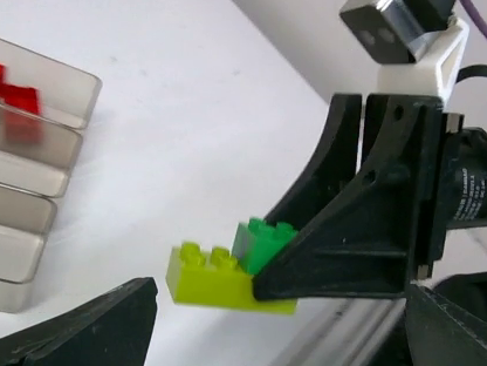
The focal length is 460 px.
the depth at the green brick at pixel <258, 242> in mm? 225 millimetres
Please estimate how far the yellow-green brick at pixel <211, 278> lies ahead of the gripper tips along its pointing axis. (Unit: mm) 42 millimetres
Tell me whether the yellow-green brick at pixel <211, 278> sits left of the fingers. yes
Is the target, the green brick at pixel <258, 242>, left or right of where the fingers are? left
